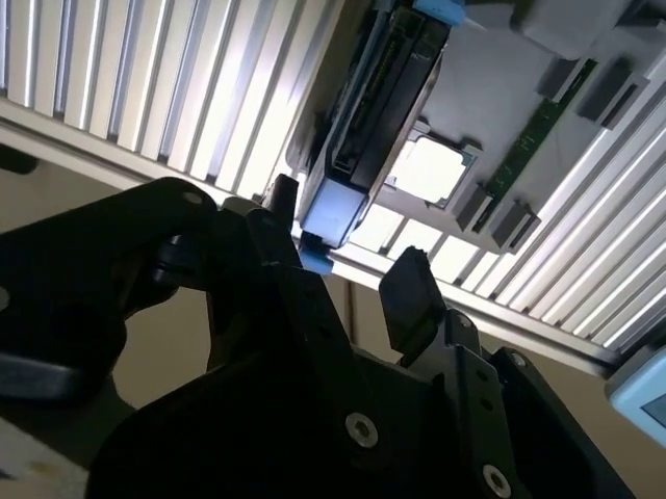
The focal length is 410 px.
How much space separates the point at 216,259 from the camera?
0.107 metres

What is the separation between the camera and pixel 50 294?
0.214 ft

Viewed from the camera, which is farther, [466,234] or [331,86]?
[466,234]

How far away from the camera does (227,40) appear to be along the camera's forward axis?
0.282 metres

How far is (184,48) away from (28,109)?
0.139m

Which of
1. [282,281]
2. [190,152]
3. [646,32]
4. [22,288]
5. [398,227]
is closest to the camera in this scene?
[22,288]

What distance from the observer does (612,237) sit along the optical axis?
35.1 cm

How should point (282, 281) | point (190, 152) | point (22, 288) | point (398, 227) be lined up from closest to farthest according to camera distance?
point (22, 288) → point (282, 281) → point (190, 152) → point (398, 227)

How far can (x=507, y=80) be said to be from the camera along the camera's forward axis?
0.931 feet

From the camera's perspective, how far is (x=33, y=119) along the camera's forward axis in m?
0.317

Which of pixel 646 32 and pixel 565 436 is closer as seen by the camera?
pixel 565 436

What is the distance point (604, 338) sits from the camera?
0.413m

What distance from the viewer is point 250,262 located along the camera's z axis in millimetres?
100

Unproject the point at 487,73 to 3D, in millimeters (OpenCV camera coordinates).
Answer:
(108, -120, 282)

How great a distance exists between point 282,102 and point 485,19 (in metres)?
0.147

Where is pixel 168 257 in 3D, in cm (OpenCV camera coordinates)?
(-3.8, 0.2, 9.6)

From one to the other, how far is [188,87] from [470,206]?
0.230m

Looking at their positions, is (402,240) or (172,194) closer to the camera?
(172,194)

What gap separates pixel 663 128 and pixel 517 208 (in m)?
0.115

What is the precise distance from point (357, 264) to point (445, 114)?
150 millimetres

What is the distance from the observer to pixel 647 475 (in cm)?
204.4

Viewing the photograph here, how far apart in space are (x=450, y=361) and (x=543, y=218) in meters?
0.292

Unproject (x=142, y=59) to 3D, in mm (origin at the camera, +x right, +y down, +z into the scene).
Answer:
(-135, -133, 291)
